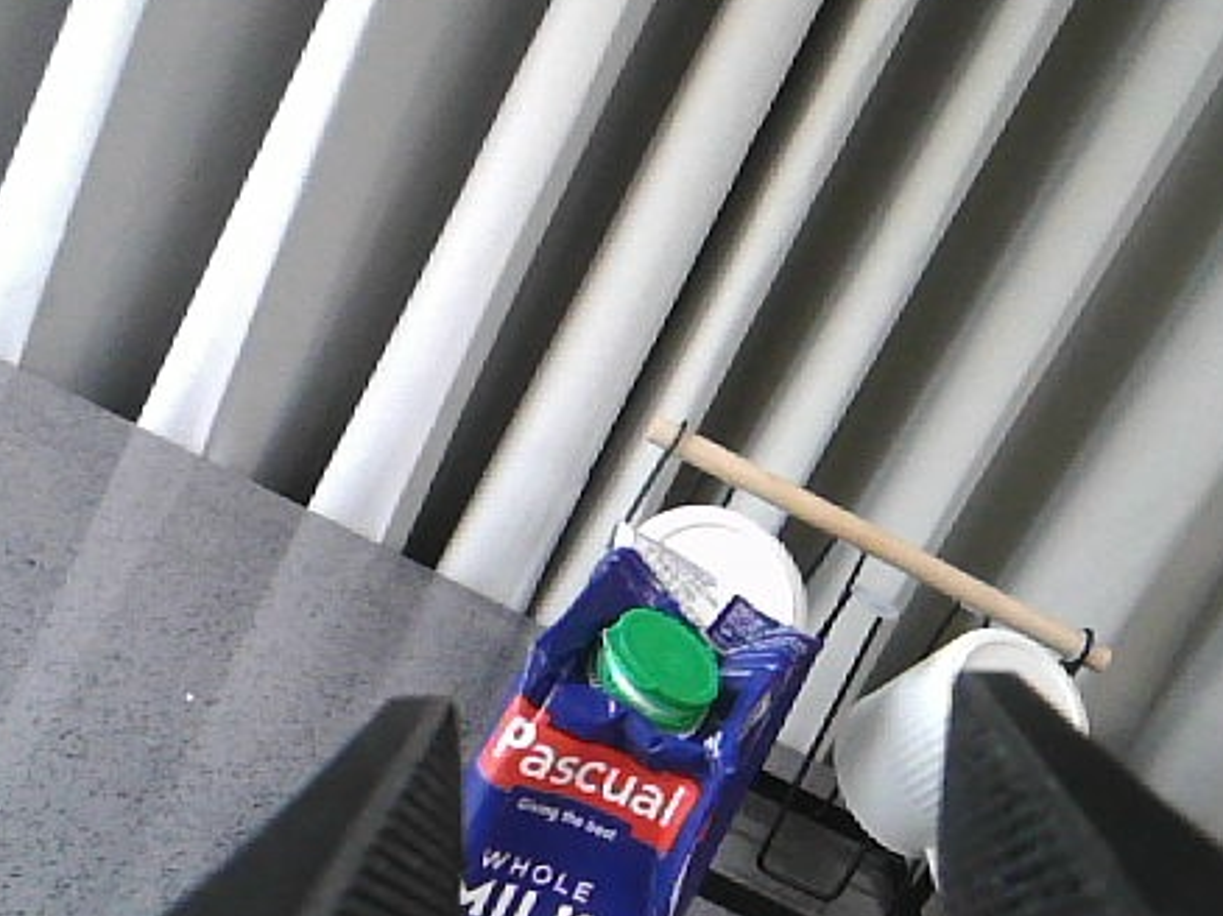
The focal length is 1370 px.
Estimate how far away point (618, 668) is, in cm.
32.5
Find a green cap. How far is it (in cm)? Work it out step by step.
Position in the image: (660, 668)
Opposite edges: (606, 629), (709, 701)
Size in pixels = √((709 − 606)² + (701 − 629)²) = 126 px
Real size ≈ 3.0 cm
Depth = focal length × real size / size in pixels = 1370 × 3.0 / 126 = 32.6 cm
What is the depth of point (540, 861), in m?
0.322
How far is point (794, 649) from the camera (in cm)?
36.1
